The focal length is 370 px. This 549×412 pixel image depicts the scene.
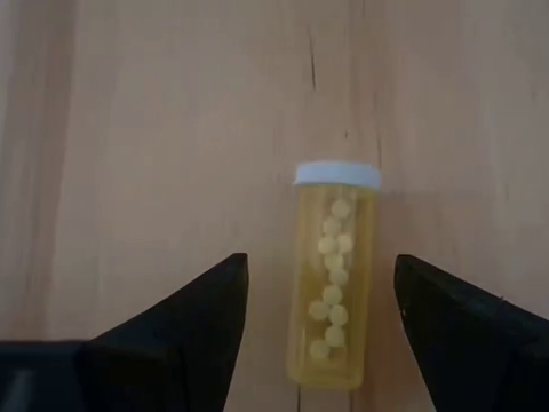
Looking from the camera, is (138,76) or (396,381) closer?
(396,381)

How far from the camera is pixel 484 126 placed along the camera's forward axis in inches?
4.99

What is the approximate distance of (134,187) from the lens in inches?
5.51

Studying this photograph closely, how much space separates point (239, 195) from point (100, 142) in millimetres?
59

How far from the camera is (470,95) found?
129mm

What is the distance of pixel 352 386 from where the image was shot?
0.112 m

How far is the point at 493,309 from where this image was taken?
69mm

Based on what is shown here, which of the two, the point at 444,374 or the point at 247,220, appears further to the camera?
the point at 247,220

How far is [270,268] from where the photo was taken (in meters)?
0.128

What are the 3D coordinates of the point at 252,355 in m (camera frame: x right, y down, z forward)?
(-0.007, 0.050, 0.123)

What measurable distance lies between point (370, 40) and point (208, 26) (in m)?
0.064

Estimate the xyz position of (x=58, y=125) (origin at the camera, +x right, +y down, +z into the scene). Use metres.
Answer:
(-0.085, -0.032, 0.149)

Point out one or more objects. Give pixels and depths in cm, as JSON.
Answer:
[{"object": "counter", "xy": [96, 137], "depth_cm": 14.6}, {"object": "yellow vial", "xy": [332, 286], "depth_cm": 11.8}]

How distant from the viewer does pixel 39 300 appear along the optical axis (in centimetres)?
13.7

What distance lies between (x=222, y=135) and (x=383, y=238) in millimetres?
69

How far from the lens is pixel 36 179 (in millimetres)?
146

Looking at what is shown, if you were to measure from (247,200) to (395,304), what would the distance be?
0.062 meters

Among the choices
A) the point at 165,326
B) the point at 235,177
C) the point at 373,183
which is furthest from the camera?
the point at 235,177
